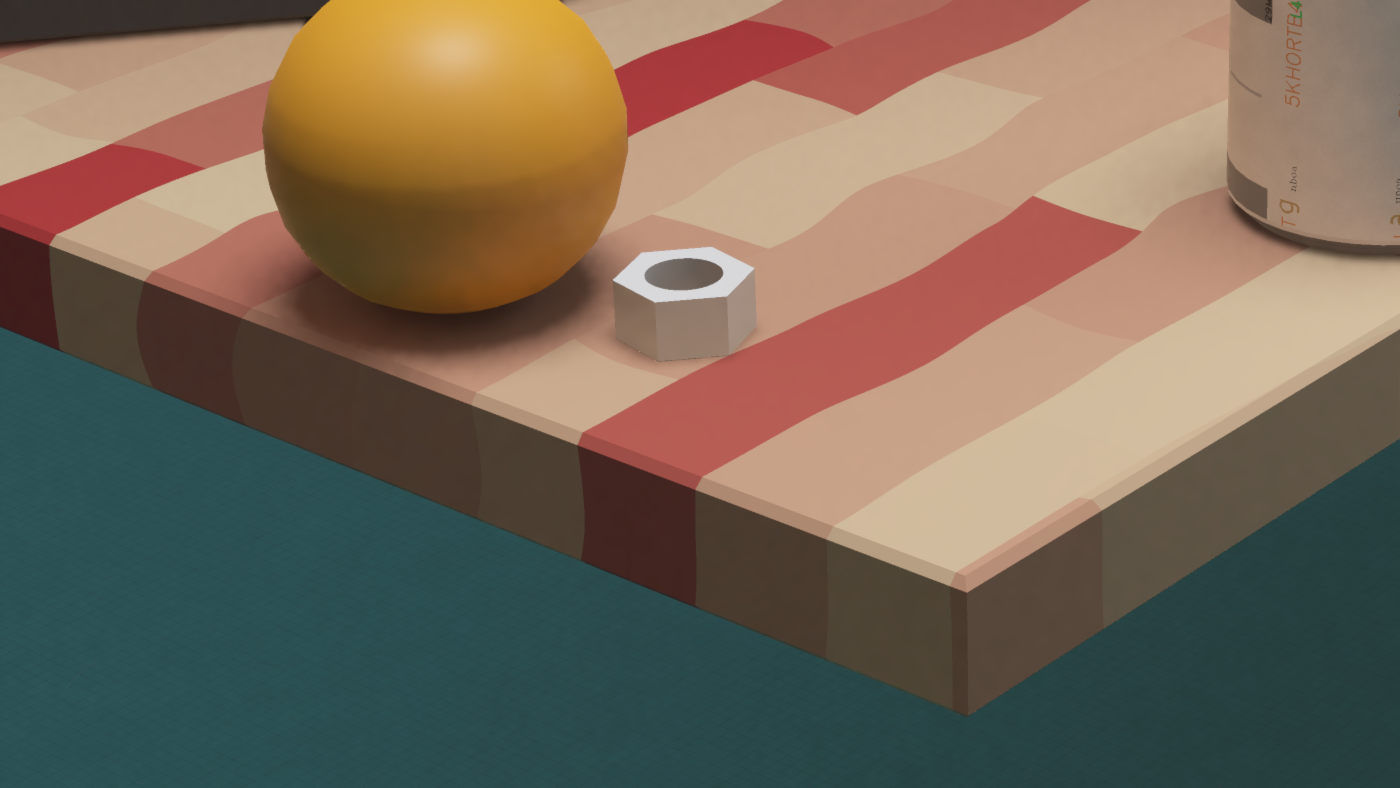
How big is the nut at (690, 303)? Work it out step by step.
Physical span ~ 2.9 cm
Opposite edges: (614, 310), (755, 298)
Apparent span = sqrt((755 - 614)**2 + (310 - 298)**2) = 142 px
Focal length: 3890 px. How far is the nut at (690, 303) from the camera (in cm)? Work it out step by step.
Distance from the camera = focal length * physical span / apparent span = 3890 * 2.9 / 142 = 79.4 cm
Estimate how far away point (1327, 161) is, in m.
0.823
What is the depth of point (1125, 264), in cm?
83.3
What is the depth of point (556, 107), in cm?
79.0
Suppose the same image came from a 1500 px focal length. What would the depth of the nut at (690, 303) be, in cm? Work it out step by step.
Distance from the camera = focal length * physical span / apparent span = 1500 * 2.9 / 142 = 30.6 cm
